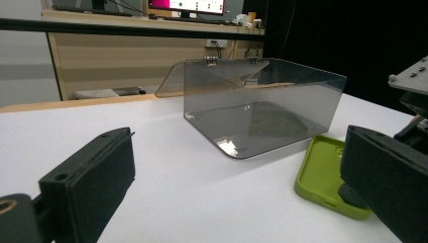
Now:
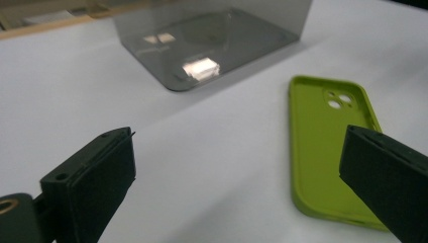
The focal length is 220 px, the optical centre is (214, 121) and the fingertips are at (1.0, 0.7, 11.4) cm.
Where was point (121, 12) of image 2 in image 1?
[193, 94]
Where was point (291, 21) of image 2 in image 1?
[321, 117]
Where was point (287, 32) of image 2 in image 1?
[317, 125]
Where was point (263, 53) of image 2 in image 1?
[300, 138]
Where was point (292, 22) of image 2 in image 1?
[321, 118]
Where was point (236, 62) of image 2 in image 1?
[282, 141]
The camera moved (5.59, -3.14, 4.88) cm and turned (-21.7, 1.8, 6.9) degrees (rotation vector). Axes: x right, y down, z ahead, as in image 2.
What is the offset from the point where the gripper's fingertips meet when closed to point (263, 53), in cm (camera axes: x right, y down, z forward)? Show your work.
Match in image 1: (300, 138)
Lens distortion: small
Without the rotation = (300, 138) rotated by (21.7, -1.8, -6.9) degrees = (293, 42)
Parallax in x = 293 - 263 = 30 px
Pixels from centre = 293 - 214 = 79 px
Depth = (focal length * move right - pixels from centre * move ahead) / parallax = (220 * 5.59 - 79 * 4.88) / 30 = (1229.8 - 385.52) / 30 = 844.28 / 30 = 28.1 cm
Right of the camera ~ 6.4 cm
Down from the camera ~ -8.8 cm
From the fingertips = (right, down, depth) - fingertips = (6.4, -8.8, 28.1) - (1.0, 0.7, 11.4) = (5.4, -9.5, 16.7) cm
Between the fingers? no
